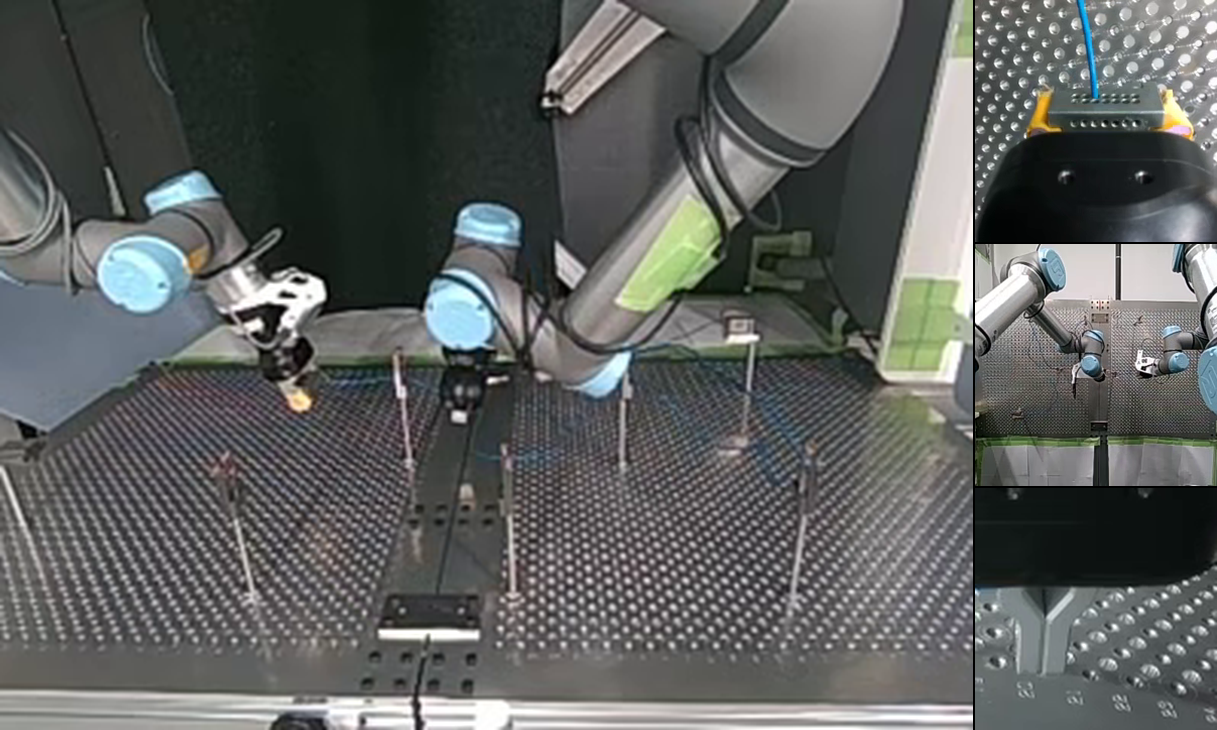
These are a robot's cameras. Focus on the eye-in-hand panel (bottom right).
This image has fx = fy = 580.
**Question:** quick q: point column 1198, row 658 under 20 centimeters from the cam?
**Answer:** no

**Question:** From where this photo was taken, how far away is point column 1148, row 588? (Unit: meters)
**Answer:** 0.334 meters

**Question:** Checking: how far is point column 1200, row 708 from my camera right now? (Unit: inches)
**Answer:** 10.0 inches

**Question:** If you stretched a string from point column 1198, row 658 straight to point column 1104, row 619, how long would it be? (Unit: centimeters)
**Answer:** 4.7 centimeters

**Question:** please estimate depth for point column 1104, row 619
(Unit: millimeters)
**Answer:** 290 millimeters

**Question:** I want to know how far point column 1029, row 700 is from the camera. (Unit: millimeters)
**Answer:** 219 millimeters

